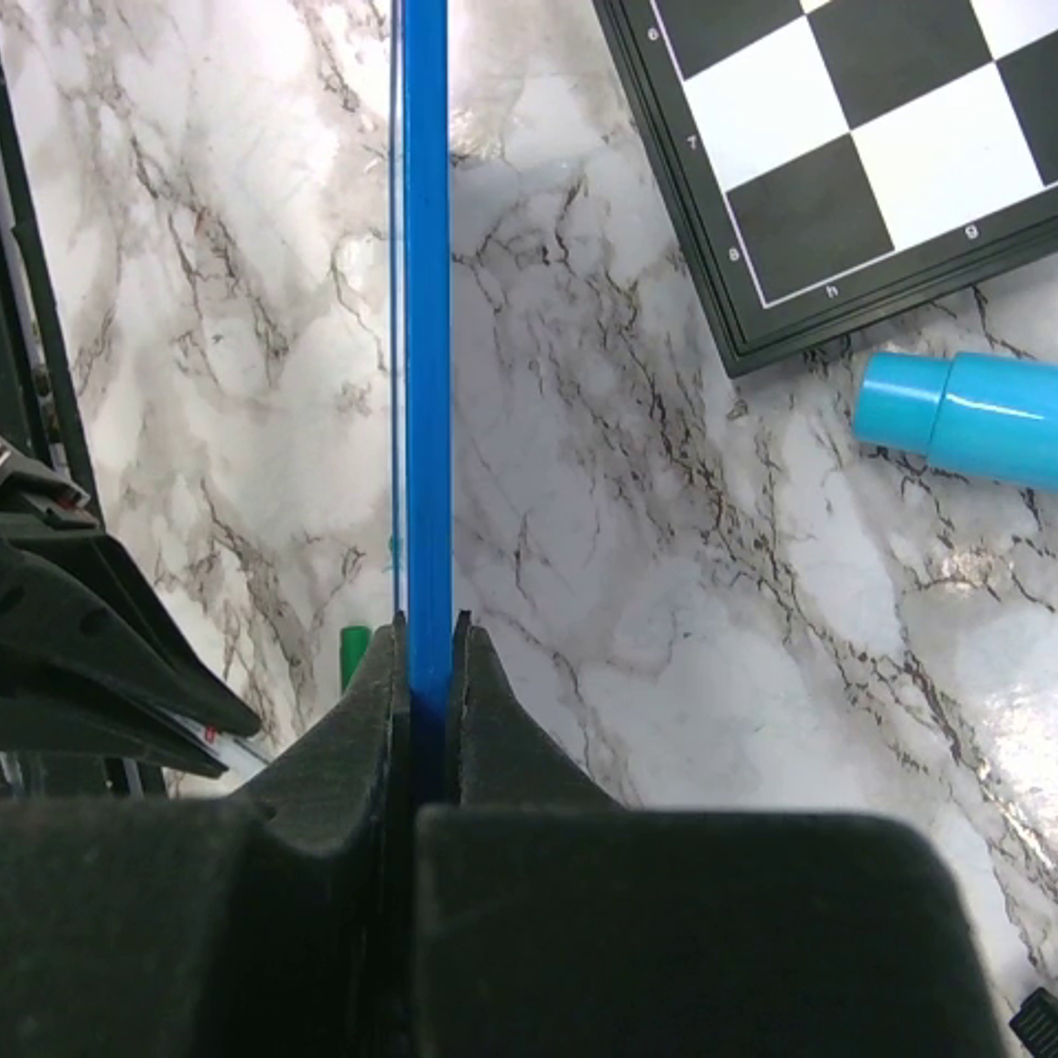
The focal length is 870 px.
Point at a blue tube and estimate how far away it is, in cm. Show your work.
Position in the image: (1026, 433)
Edge pixels: (1012, 480), (1031, 363)
Size in pixels = √((1031 − 1012)² + (480 − 363)²) = 119 px
Physical size ≈ 3.0 cm
Depth = focal length × physical size ÷ size in pixels = 870 × 3.0 ÷ 119 = 21.9 cm
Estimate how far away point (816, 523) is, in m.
0.261
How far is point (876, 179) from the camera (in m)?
0.231
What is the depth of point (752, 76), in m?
0.242
